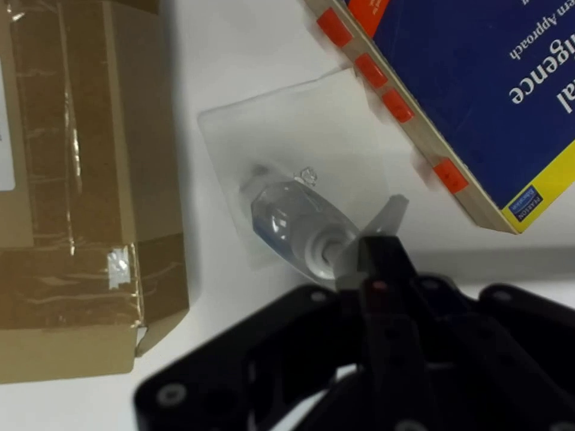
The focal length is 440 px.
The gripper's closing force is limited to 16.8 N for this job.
What is the true 3D distance from the surface at (195, 217) to the thin white tissue near (294, 119)? Roughly 0.10 meters
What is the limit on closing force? 16.8 N
Distance of the surface at (220, 125) from the lens? Roughly 0.32 meters
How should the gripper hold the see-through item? Gently, without squeezing hard.
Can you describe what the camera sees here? A black gripper reaches in from the bottom of the view toward a clear, shiny object lying on a thin white square on a white surface. A brown cardboard box with clear tape is on the left. Part of a thick blue book with orange tabs along its edge is at the top right.
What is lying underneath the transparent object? A thin white square sheet.
